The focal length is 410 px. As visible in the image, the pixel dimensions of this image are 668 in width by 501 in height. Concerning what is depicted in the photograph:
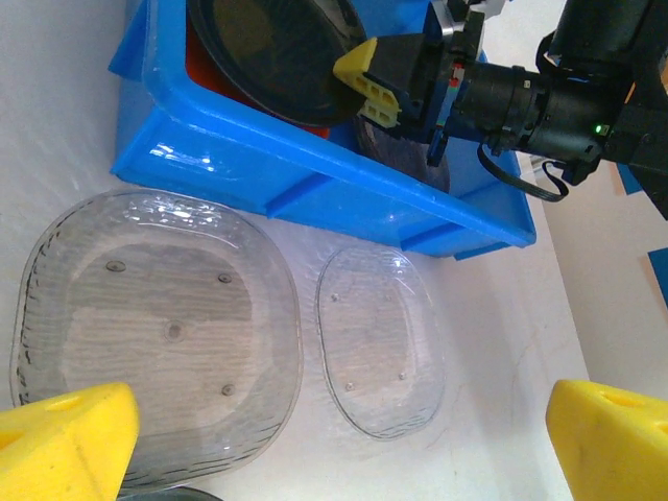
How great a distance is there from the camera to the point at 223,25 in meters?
0.258

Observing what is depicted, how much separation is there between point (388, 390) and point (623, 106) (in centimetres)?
25.5

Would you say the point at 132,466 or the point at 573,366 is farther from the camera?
the point at 573,366

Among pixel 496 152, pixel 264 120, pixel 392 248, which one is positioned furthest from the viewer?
pixel 392 248

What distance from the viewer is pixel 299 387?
0.266 meters

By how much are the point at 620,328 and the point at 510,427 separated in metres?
0.404

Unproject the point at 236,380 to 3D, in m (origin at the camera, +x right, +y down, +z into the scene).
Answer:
(-0.057, 0.076, 0.237)

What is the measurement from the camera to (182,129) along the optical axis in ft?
0.587

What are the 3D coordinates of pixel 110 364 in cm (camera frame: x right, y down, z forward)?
(-10.7, 5.5, 19.4)

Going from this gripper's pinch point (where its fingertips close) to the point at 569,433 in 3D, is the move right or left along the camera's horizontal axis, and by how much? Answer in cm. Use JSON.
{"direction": "right", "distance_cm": 4.8}

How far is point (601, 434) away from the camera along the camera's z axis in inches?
2.99

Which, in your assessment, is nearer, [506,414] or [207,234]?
[207,234]

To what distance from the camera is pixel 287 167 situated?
0.218 metres

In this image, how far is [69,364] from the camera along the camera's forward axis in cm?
18.2

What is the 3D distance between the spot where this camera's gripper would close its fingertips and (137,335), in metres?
0.152

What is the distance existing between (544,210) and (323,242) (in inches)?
26.74

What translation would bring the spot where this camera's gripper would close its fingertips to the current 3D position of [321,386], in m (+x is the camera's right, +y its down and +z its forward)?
(-0.010, 0.058, 0.186)

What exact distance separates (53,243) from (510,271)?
53.8 cm

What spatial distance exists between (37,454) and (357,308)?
27.2 cm

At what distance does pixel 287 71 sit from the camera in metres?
0.289

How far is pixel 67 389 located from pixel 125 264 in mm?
65

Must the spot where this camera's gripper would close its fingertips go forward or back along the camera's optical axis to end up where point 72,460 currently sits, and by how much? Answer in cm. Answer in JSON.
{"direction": "back", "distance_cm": 2.0}

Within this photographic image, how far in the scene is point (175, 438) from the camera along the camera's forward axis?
204mm

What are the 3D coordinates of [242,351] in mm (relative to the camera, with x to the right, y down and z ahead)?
(-55, 61, 245)

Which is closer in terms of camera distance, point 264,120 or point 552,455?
point 264,120

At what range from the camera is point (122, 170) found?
0.214 m

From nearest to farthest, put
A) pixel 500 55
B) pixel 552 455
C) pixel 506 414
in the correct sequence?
pixel 506 414, pixel 552 455, pixel 500 55
